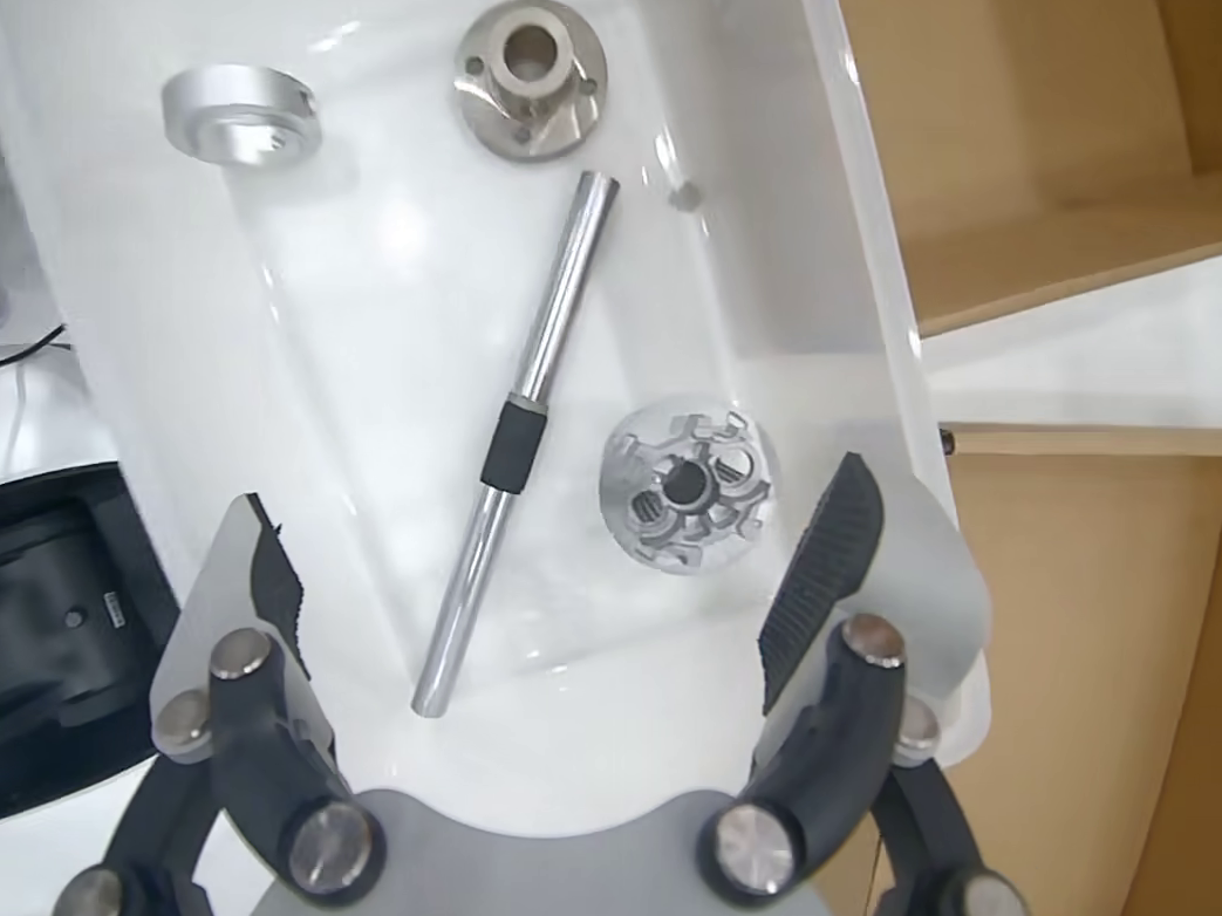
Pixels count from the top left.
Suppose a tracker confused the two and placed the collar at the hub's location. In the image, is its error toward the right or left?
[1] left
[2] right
2
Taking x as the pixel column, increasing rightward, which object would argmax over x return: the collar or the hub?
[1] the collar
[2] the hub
2
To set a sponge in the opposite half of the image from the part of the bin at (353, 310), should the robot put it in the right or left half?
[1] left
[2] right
2
